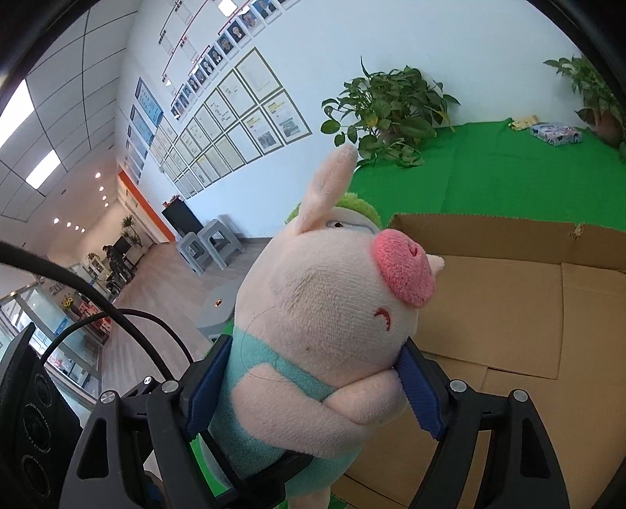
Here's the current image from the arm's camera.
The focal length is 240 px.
Q1. Pixel (178, 87) and the open cardboard box at pixel (508, 313): which one is nearer to the camera?
A1. the open cardboard box at pixel (508, 313)

Q2. So how far away from us is pixel (172, 133) in this picture, in meters?
A2. 2.27 meters

Q3. Give the 3D distance separating the open cardboard box at pixel (508, 313) and the green-covered table at pixel (488, 176). Answer in meters.
A3. 0.44 meters

Q4. How far away from the viewer does the green-covered table at pixel (488, 176) sit, in meters?
A4. 0.49 meters

Q5. Compute the depth of pixel (517, 276) in camera coordinates. Answer in meters.
A5. 0.28 meters

Q6. Pixel (298, 176) is how far from the camera, in meters?
A6. 1.83 meters

Q7. I'm wondering how far pixel (279, 161) is from pixel (280, 199). Answer in meters.
A7. 0.45 meters

Q8. So how far away from us is pixel (280, 199) in this picture, in meters?
A8. 2.20 meters

